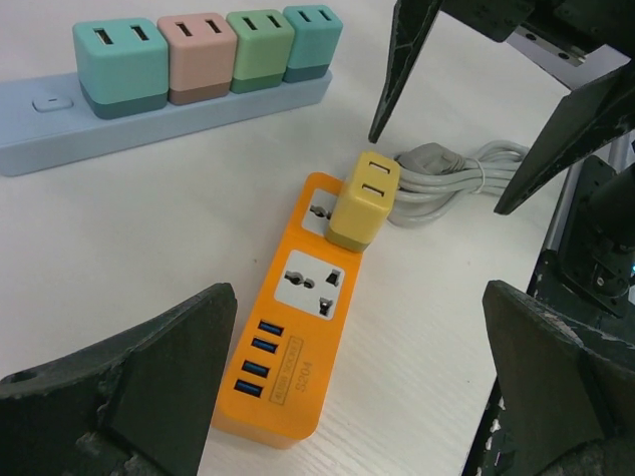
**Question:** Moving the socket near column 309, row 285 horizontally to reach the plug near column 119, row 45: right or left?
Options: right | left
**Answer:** left

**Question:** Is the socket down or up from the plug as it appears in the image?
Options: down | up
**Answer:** down

